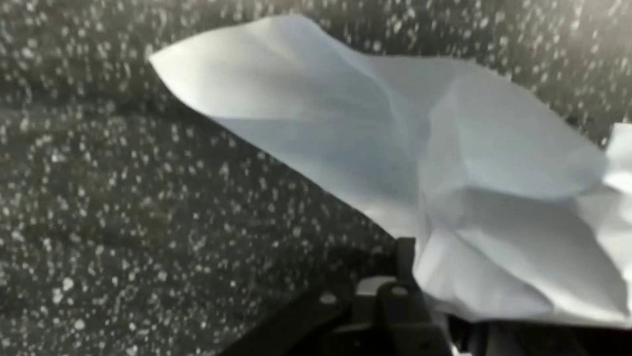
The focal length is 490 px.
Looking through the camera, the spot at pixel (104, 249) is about 17 centimeters away.
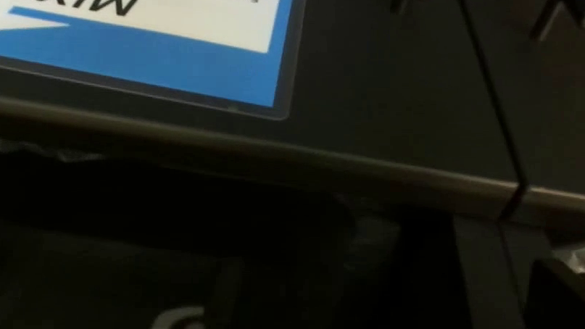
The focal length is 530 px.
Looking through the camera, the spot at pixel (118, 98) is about 20 centimeters away.
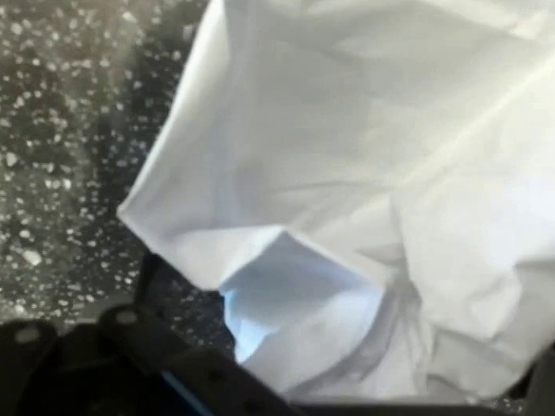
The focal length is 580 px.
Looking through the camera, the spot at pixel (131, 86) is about 13 centimeters away.
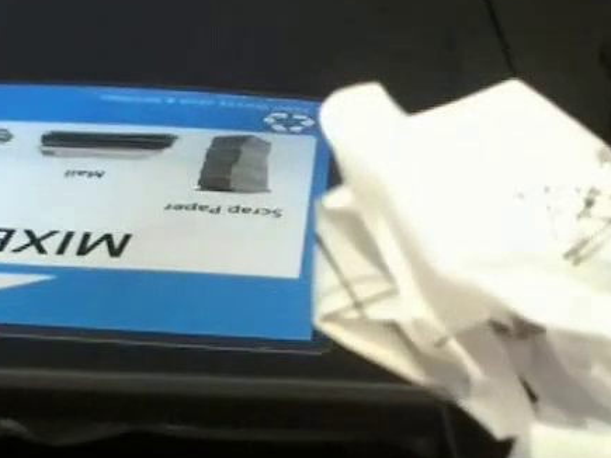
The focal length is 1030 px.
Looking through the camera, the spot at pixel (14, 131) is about 47 centimeters away.
